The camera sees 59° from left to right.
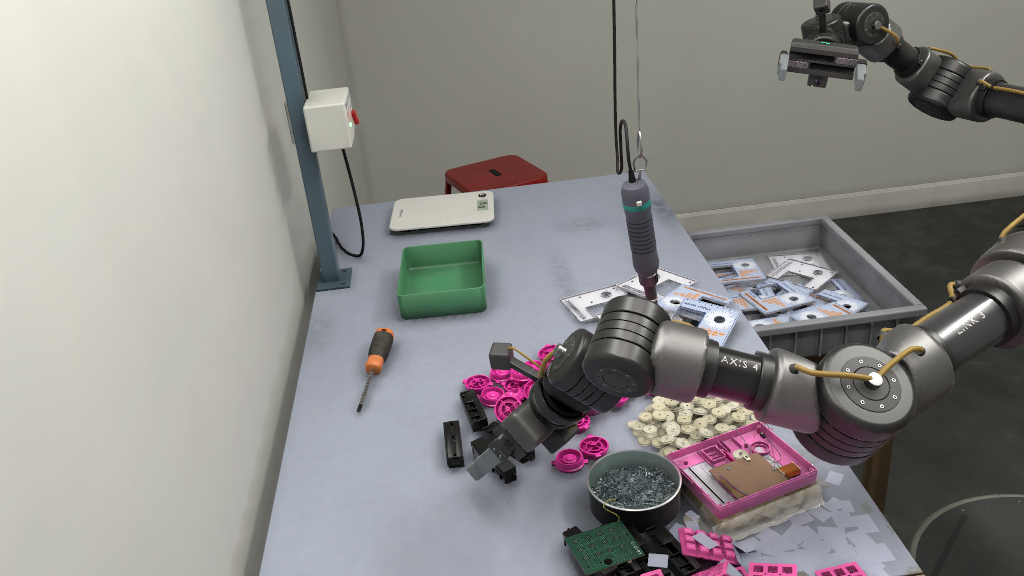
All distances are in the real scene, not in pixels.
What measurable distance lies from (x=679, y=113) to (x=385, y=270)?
1.873m

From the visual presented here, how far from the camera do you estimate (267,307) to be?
1.395 meters

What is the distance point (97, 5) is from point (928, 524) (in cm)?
160.9

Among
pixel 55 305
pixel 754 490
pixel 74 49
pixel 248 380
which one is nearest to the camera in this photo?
pixel 55 305

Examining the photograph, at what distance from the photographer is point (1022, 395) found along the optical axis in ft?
7.966

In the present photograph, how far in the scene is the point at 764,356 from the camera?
2.987 ft

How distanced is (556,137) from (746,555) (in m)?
2.434

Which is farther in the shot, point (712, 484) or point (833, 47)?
point (833, 47)

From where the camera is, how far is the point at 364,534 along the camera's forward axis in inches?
42.55

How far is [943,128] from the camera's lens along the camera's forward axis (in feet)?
11.213

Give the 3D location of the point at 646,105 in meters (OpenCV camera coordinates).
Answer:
(0.486, -0.660, 3.257)

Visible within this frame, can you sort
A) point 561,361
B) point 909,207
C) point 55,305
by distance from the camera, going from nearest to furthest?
1. point 55,305
2. point 561,361
3. point 909,207

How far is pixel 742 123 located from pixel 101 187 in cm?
285.3

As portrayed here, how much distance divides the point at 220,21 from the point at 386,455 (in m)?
0.679

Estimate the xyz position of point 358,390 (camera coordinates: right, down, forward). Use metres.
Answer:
(-0.232, 0.155, 1.363)

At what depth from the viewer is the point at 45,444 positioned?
0.636 m

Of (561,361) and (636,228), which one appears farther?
(636,228)

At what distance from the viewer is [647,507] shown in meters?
1.057

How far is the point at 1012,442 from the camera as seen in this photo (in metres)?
2.262

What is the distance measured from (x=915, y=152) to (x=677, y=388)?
2969 mm

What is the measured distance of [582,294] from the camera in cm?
156.6

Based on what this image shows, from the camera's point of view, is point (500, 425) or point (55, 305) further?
point (500, 425)

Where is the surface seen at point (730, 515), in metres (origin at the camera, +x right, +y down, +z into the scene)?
(0.248, 0.258, 1.022)
